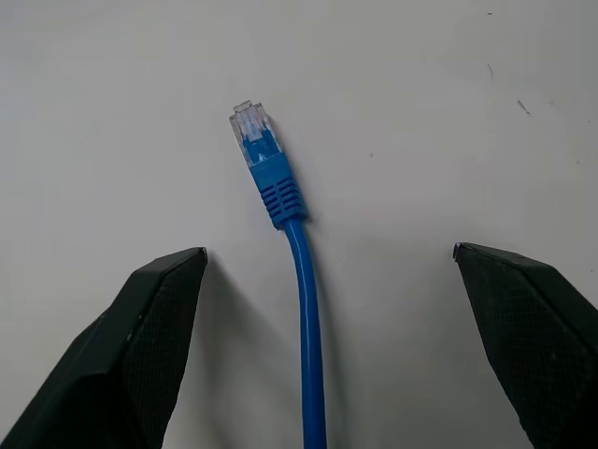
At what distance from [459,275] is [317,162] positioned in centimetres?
5.2

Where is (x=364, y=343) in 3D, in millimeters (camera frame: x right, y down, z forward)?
(19, 32, 98)

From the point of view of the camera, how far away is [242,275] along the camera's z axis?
10.5 centimetres

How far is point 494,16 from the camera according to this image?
0.125m

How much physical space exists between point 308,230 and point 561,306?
6.2 centimetres

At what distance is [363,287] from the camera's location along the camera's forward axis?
102 mm

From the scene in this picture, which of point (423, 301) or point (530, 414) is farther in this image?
point (423, 301)

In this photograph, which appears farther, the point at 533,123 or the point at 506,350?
the point at 533,123

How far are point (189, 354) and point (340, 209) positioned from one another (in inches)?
2.31

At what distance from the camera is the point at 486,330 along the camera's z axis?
0.084 m

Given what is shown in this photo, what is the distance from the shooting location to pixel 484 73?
0.391 ft

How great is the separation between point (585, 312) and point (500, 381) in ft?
0.083

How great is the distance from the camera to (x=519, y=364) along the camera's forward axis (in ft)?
0.237

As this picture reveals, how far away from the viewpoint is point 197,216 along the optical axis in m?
0.110

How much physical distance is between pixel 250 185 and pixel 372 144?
0.039m

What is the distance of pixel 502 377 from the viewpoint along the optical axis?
0.078 meters

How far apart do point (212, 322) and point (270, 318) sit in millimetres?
16

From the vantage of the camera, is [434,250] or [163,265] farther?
[434,250]

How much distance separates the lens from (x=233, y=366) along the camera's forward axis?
0.324ft

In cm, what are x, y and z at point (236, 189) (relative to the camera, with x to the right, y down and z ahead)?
(-1.7, -1.1, 11.2)

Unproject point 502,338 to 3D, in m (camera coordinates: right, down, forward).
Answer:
(0.045, 0.024, 0.078)
